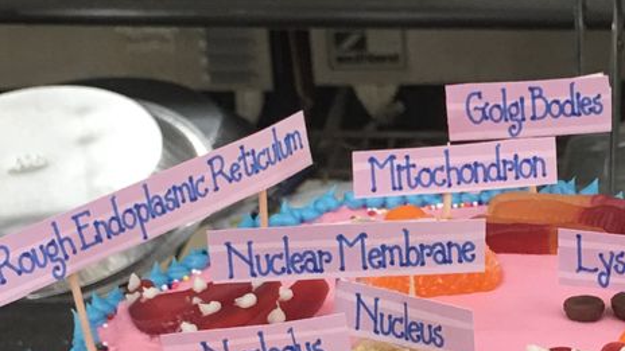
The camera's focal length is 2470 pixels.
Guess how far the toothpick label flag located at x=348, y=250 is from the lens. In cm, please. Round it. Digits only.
68
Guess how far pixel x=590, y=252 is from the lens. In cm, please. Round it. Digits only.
68
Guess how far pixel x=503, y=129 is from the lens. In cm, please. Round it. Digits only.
71
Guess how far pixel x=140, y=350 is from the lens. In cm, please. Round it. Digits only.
71
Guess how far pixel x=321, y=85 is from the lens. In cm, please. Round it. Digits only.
102
